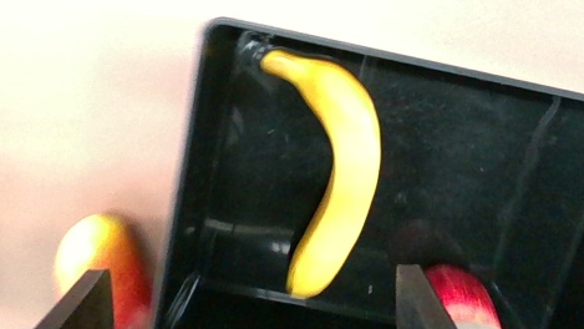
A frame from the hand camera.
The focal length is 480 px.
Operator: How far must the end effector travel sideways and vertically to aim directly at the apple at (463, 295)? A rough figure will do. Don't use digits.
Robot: fourteen centimetres right, ten centimetres down
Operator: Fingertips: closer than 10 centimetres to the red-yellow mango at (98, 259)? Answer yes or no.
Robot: no
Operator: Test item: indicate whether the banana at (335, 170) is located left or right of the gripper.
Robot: right
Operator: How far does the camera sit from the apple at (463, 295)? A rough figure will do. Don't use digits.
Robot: thirty-four centimetres
